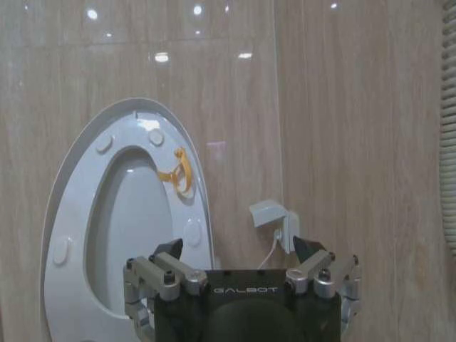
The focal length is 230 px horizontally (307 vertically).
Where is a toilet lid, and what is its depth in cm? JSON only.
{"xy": [112, 210], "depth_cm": 57.2}
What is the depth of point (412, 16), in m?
0.32
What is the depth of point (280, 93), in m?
0.86
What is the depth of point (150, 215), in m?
0.58
